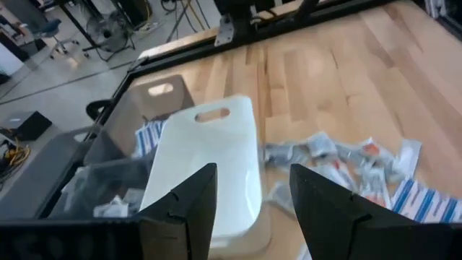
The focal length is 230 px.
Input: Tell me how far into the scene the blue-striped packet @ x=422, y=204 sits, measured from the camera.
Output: about 25.9 centimetres
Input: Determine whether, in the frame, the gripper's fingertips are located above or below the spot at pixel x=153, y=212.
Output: above
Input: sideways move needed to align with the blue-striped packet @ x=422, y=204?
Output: 20.2 centimetres right
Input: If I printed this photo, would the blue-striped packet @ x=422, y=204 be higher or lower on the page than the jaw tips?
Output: lower
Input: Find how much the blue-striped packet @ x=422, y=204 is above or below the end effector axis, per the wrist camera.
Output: 10.9 centimetres down
